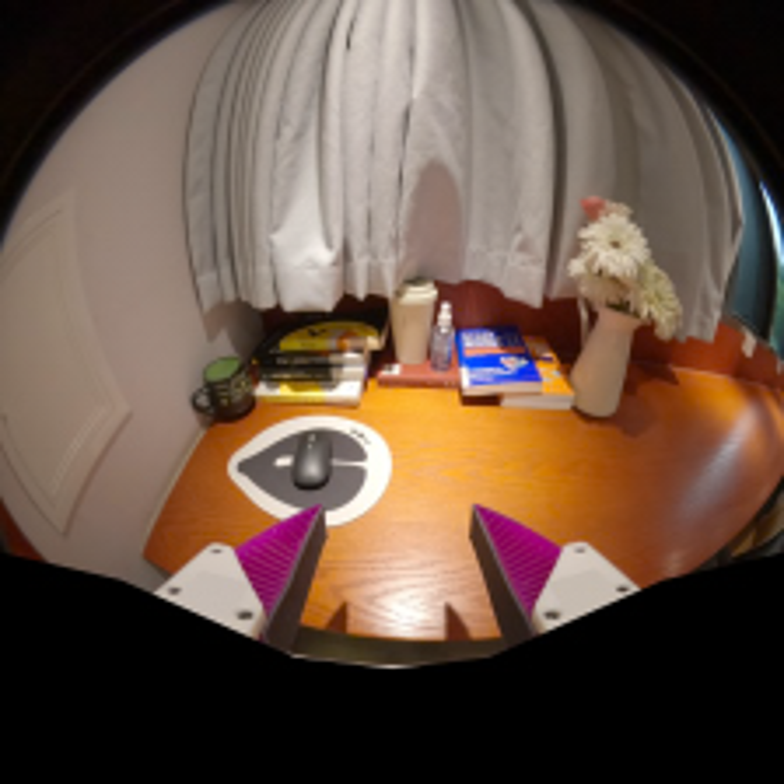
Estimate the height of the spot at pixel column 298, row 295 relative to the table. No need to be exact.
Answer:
218mm
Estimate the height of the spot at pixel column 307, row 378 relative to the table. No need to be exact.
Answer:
34mm
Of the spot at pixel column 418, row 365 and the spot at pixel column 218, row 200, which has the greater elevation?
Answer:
the spot at pixel column 218, row 200
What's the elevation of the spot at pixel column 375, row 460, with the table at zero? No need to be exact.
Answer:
0mm
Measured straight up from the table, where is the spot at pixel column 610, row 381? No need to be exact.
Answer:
79mm
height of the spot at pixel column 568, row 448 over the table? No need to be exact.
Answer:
0mm
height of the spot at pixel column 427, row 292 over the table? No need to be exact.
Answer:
176mm
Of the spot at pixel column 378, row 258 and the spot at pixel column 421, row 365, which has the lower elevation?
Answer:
the spot at pixel column 421, row 365
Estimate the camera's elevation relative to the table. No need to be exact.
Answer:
366mm
